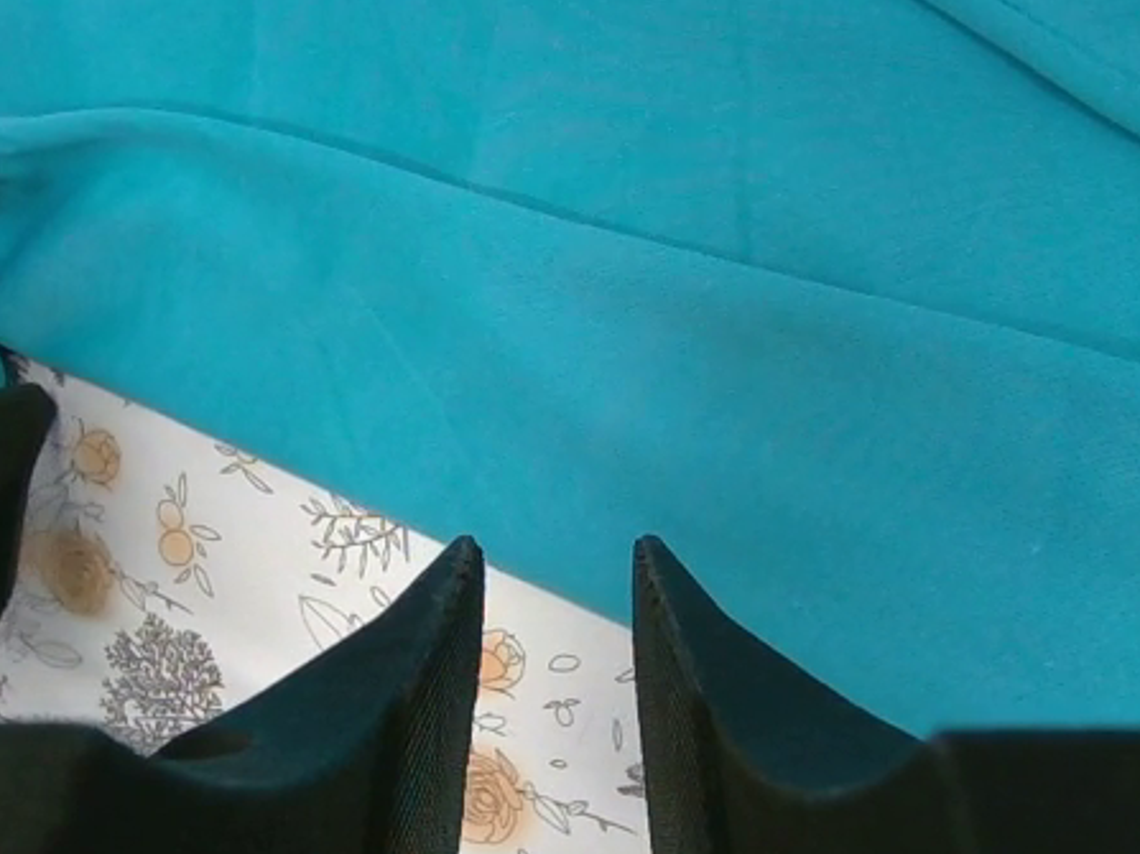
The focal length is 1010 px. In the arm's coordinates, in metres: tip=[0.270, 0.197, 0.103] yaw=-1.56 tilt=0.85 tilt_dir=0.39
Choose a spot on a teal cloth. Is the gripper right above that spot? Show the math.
Teal cloth: pixel (832, 200)
Spot straight below the gripper: (709, 476)
Offset right in the image ≈ 0.027 m
Offset up in the image ≈ 0.061 m
Image right, in the arm's axes = (cos(yaw), sin(yaw)) = (cos(-1.56), sin(-1.56)) = (0.011, -1.000)
Image up, in the arm's axes = (-sin(yaw), cos(yaw)) = (1.000, 0.011)
Move = offset right × image right + offset up × image up = 0.027 × (0.011, -1.000) + 0.061 × (1.000, 0.011) = (0.061, -0.026) m
New position = tip + move = (0.270, 0.197) + (0.061, -0.026) = (0.331, 0.171) m
Distance to move = √(0.061² + (-0.026)²) = 0.066 m
Lined up (within 0.02 m)? 0.066 ≥ 0.02, so no
